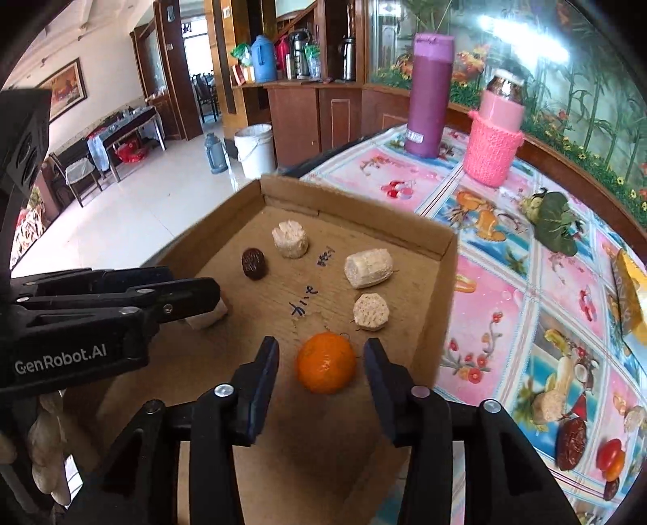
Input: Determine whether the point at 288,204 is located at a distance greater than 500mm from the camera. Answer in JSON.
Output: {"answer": false}
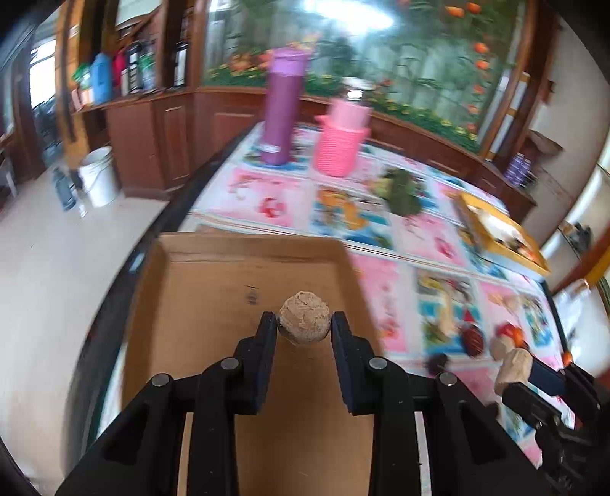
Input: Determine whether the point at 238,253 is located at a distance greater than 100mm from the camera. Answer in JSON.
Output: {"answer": true}
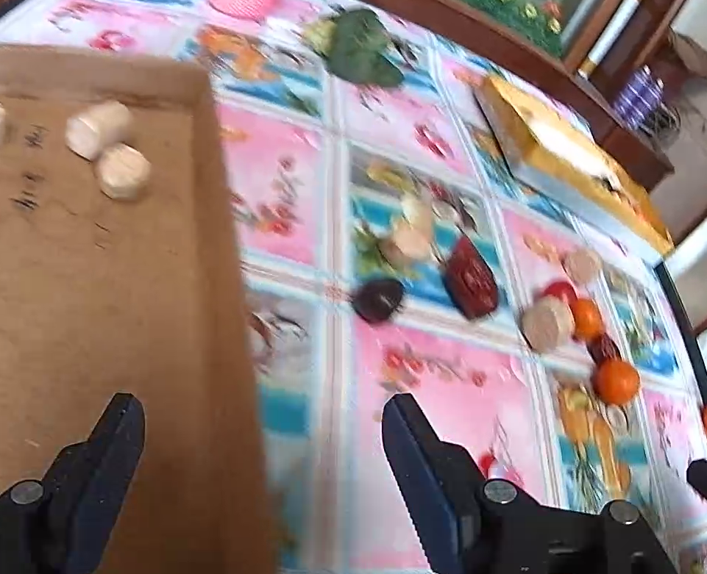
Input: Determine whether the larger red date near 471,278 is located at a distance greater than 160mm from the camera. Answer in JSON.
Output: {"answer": true}
